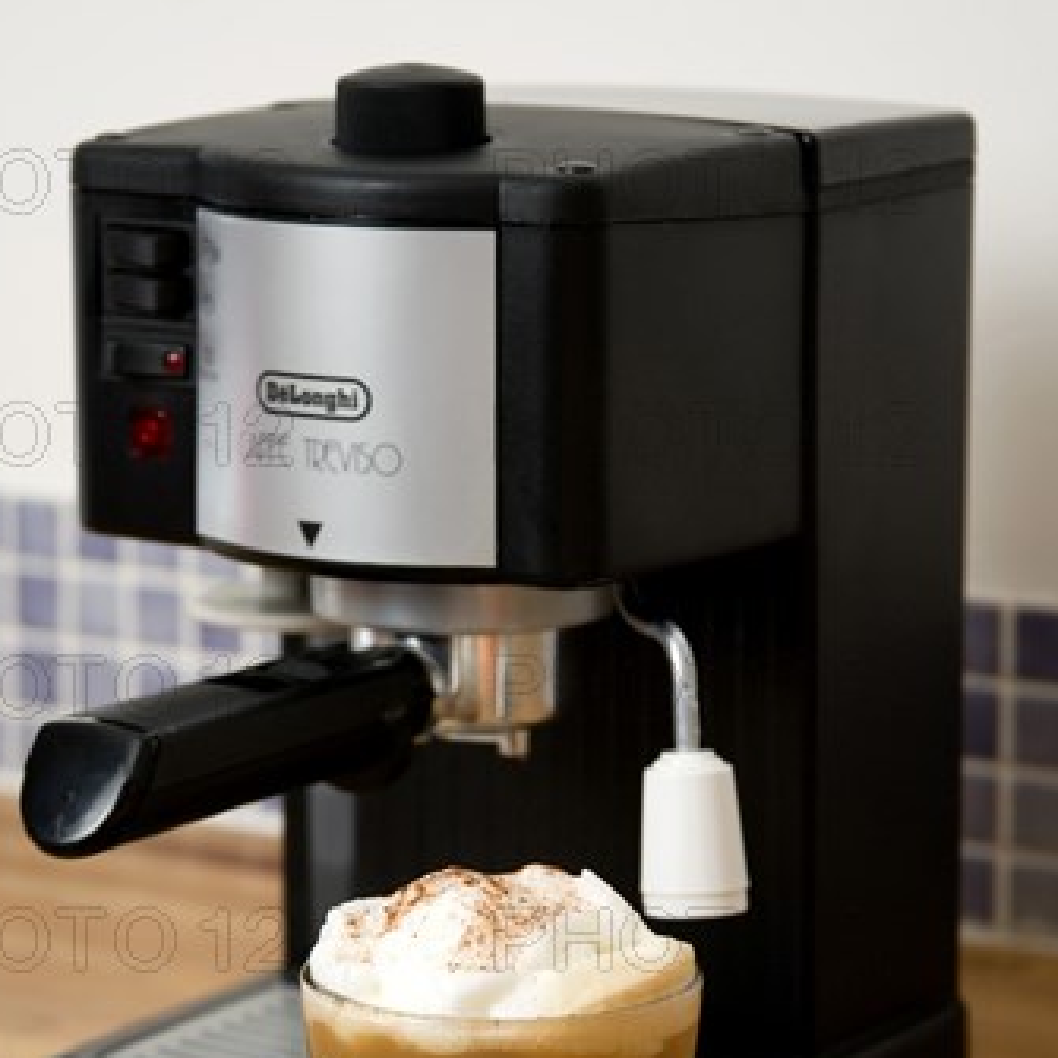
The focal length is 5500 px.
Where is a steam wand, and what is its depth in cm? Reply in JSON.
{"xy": [686, 803], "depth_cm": 132.1}
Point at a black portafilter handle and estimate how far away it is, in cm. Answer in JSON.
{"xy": [222, 746], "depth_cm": 129.4}
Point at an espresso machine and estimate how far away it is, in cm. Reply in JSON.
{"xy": [525, 566], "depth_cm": 130.7}
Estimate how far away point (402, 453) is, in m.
1.311
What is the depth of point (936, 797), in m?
1.466
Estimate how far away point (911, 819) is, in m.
1.451
